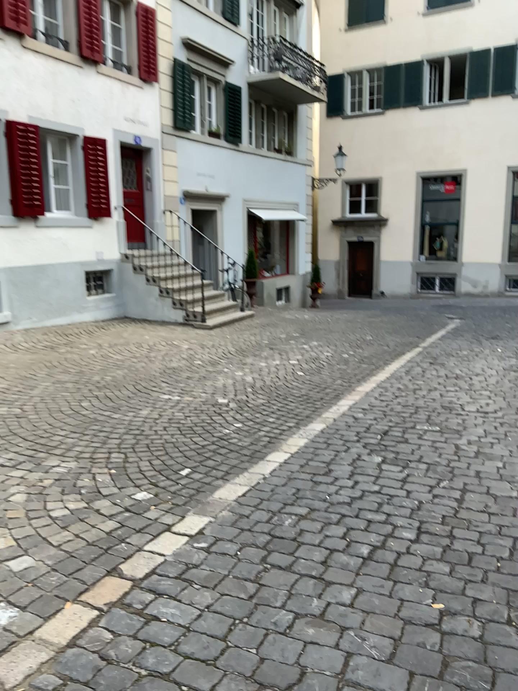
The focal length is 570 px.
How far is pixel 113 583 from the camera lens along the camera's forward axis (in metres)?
2.29

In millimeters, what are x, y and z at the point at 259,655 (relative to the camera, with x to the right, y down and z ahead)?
(-4, 1018, 1872)

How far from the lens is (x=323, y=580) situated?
2.30m

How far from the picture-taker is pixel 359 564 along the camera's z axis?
2.42 meters

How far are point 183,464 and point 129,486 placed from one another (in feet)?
1.48

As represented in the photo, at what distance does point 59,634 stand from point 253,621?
674 millimetres

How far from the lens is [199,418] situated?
4582 millimetres

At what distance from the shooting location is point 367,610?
211 centimetres

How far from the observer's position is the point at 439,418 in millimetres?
4609

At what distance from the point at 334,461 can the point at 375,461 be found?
0.84 feet

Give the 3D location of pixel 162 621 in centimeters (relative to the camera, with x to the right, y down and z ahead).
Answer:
(-35, 99, 206)

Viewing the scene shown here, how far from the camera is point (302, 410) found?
16.1 feet

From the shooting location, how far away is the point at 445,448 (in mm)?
3906

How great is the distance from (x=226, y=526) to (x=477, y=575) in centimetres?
114

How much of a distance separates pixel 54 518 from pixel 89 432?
1399 mm

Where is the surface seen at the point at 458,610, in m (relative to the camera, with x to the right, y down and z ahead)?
(0.73, 0.98, 2.11)

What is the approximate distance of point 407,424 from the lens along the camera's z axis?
4.49 m
